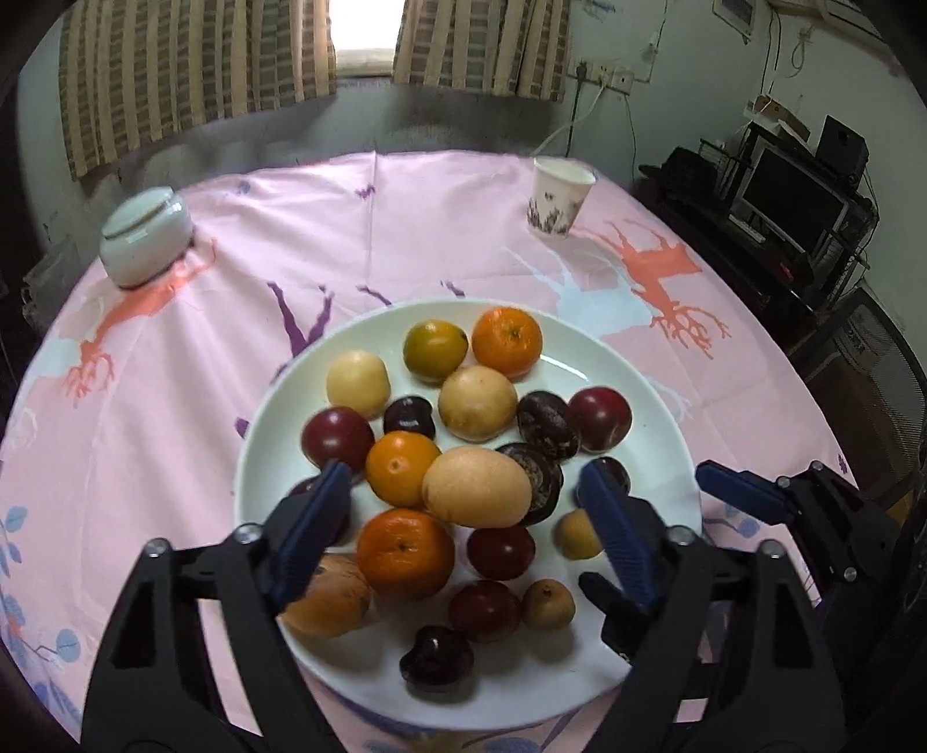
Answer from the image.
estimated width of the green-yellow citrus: 0.040 metres
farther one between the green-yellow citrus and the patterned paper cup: The patterned paper cup
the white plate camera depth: 0.203 metres
